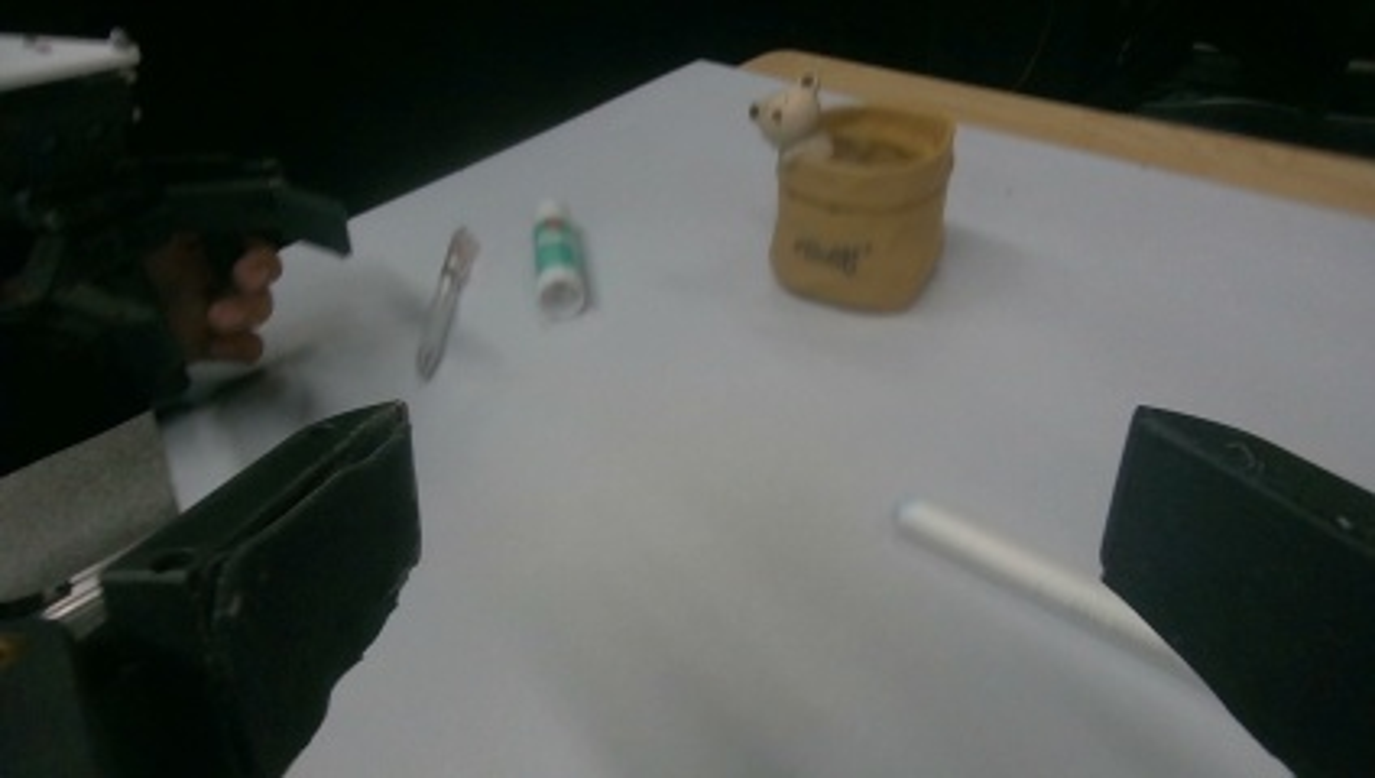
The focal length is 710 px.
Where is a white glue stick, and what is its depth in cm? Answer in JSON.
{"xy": [559, 283], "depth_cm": 37.3}
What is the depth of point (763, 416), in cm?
30.4
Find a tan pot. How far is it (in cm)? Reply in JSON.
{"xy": [860, 199], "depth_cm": 30.0}
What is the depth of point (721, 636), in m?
0.23
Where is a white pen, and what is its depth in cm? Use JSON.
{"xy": [462, 254], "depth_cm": 44.4}
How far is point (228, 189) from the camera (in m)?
0.32
